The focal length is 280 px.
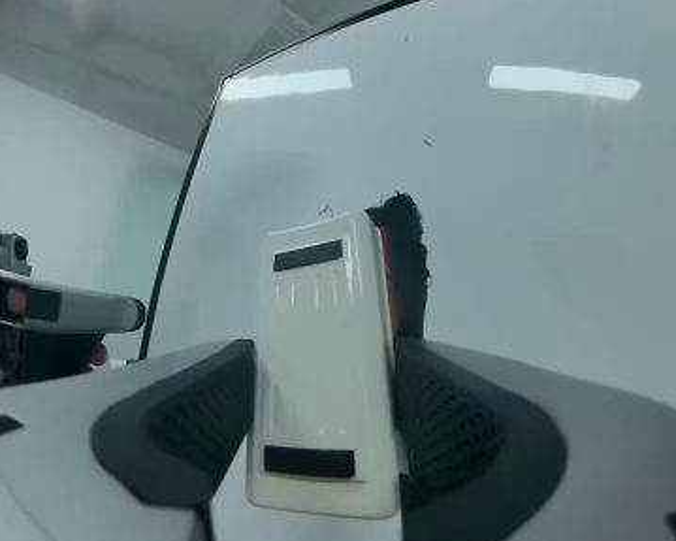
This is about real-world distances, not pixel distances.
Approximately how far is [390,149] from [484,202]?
0.11 metres

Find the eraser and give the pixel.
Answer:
(322, 366)

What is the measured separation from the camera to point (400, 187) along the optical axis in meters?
0.26

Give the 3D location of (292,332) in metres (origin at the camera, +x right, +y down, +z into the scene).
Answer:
(-0.016, 0.023, 0.106)

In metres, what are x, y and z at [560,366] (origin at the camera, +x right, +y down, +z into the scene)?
(0.153, 0.073, 0.174)

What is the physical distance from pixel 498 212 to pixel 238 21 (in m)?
2.69

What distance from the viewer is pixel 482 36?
0.765 feet

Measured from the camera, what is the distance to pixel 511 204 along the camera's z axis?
0.21 meters

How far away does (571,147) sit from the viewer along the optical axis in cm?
18.5

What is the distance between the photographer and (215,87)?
96.98 inches

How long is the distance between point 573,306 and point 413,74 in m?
0.28

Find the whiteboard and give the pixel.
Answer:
(620, 215)

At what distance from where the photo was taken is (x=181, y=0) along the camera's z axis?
4.805 feet

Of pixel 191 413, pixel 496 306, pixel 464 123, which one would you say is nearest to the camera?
pixel 191 413

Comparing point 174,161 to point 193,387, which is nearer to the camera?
point 193,387

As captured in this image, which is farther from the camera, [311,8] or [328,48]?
[311,8]

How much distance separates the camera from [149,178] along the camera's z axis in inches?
80.77

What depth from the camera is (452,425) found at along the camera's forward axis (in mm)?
72

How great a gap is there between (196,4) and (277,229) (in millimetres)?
2620
